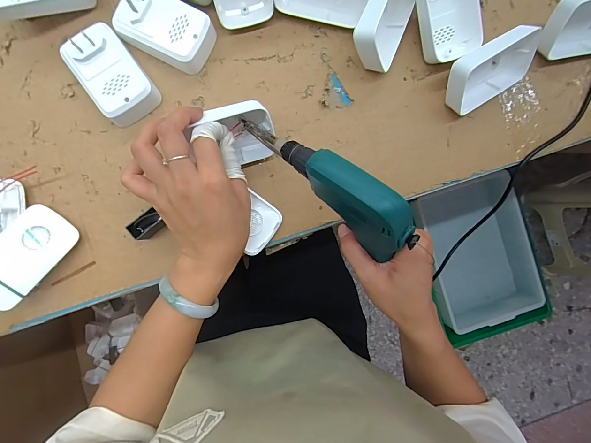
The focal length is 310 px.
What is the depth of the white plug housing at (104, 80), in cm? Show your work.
Endpoints: (78, 32), (143, 117)
True span ≈ 10.7 cm
Apparent span = sqrt((143 - 78)^2 + (117 - 32)^2) = 107 px
Distance = focal length * true span / apparent span = 310 * 10.7 / 107 = 31.0 cm
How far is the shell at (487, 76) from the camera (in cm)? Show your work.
Endpoints: (445, 97), (539, 38)
True span ≈ 11.7 cm
Apparent span = sqrt((539 - 445)^2 + (97 - 38)^2) = 111 px
Distance = focal length * true span / apparent span = 310 * 11.7 / 111 = 32.7 cm
